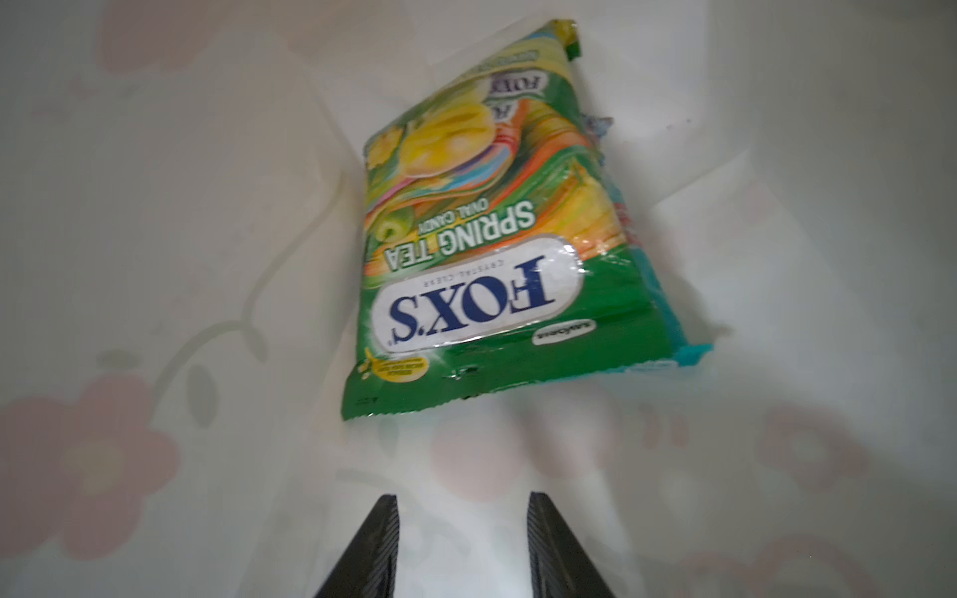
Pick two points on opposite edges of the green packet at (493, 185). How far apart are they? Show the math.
Physical size ≈ 15.5 cm
Edge pixels: (474, 67), (526, 383)
Size in pixels = √((526 - 474)² + (383 - 67)²) = 320 px
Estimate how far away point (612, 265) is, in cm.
12.8
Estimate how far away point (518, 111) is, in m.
0.15
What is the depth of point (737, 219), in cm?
16.4
